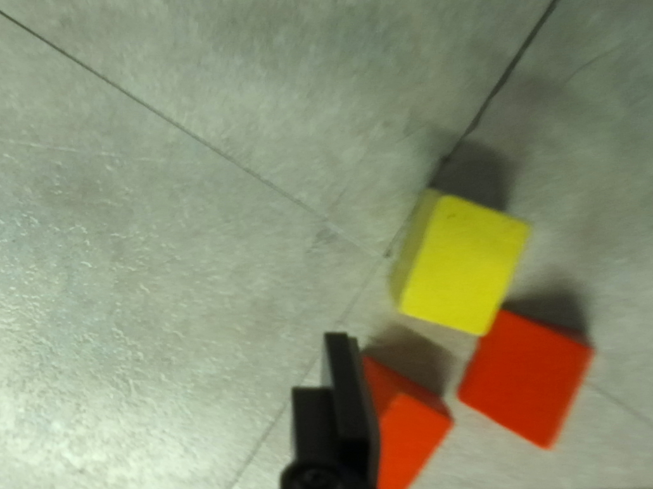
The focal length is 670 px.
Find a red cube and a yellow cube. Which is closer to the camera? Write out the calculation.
Red cube: pixel (527, 377), depth ≈ 24.2 cm
Yellow cube: pixel (467, 267), depth ≈ 21.5 cm
Compare the depths: 21.5 < 24.2
Closer: yellow cube
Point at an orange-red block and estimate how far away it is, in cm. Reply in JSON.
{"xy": [410, 428], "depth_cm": 23.4}
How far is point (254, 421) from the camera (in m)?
0.260
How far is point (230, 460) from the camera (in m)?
0.264
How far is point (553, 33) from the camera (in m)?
0.230
